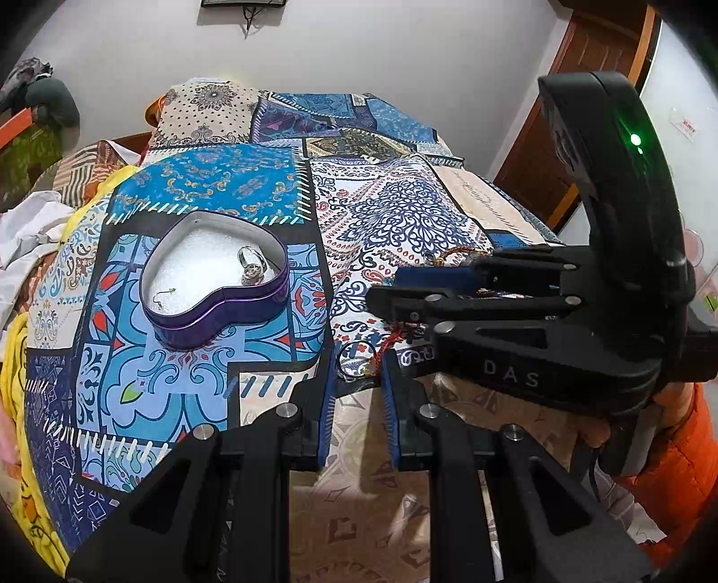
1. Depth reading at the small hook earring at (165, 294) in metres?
Approx. 0.143 m
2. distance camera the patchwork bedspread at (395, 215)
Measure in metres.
Approx. 0.228 m
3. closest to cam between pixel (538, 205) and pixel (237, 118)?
Pixel (237, 118)
